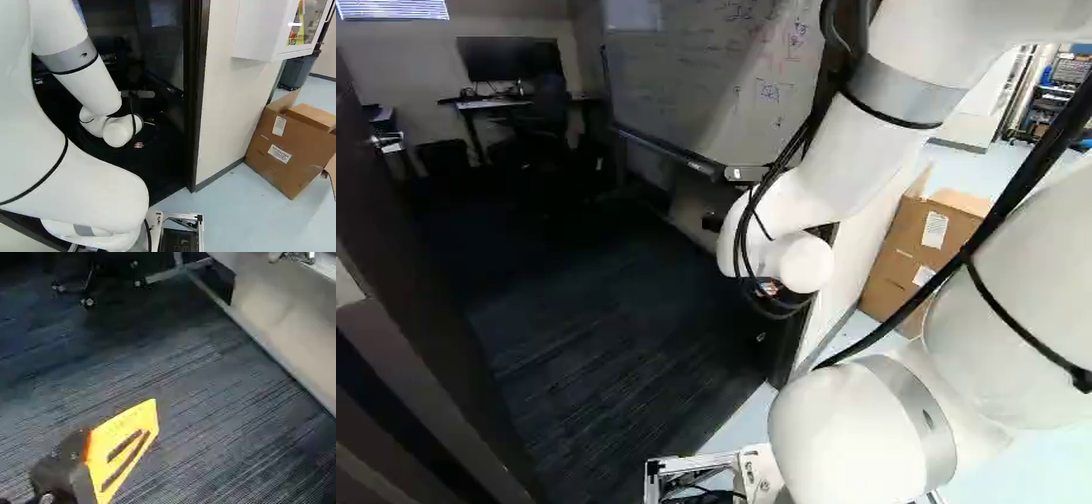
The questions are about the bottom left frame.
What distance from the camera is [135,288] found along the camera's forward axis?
215.3cm

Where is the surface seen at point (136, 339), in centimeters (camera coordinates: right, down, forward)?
(-17.7, -23.2, 171.6)

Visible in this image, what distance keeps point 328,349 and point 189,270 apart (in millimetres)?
1306

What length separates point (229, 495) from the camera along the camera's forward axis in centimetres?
98.8

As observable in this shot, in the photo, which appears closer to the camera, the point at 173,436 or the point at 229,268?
the point at 173,436

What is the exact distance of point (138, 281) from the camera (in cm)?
214.1

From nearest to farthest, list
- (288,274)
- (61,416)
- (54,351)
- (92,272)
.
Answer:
(288,274)
(61,416)
(54,351)
(92,272)

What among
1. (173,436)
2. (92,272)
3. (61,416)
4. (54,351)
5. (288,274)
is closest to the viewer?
(288,274)

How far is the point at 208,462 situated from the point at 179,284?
1432 mm

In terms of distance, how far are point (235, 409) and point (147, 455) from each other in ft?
1.311

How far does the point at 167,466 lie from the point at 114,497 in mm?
197

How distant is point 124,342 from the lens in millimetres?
1717

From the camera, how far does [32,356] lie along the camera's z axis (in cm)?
181.4

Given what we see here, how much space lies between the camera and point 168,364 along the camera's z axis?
1514mm

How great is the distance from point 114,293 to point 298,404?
5.240ft

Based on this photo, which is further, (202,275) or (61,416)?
(202,275)

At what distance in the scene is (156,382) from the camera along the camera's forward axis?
144.4 centimetres

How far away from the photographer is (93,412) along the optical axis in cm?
141.8

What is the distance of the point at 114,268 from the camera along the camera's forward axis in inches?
93.58

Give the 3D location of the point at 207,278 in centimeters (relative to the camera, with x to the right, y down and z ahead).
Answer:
(29.0, -77.0, 204.4)

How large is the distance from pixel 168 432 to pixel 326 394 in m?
0.694

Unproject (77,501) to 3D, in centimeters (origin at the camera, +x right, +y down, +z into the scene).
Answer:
(-3.5, 5.0, 13.3)

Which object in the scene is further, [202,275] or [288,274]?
[202,275]
